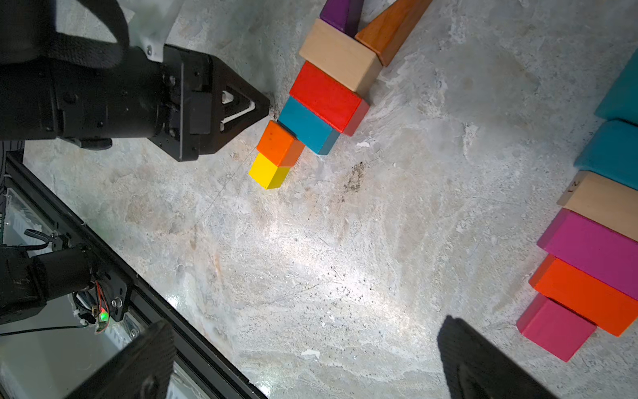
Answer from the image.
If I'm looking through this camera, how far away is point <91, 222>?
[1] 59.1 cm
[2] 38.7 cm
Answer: [2]
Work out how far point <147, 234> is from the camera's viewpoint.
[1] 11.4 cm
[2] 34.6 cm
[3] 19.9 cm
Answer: [2]
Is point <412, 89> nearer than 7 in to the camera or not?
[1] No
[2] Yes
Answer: [1]
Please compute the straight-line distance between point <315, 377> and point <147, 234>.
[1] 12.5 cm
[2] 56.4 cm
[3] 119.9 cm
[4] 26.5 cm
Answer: [4]
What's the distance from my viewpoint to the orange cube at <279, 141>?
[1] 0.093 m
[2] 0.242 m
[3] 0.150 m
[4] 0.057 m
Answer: [2]
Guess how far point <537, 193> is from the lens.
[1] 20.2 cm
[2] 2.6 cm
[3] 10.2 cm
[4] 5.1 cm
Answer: [1]
